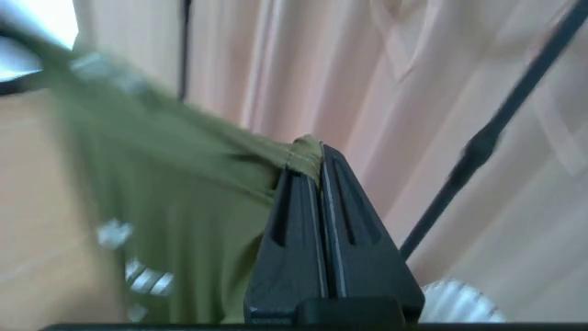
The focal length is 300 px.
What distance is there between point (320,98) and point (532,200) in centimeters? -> Around 49.1 centimetres.
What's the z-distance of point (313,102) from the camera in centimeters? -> Around 75.0 centimetres.
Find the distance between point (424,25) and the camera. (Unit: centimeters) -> Around 54.6 centimetres.
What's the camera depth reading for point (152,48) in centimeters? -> Around 101.2 centimetres.
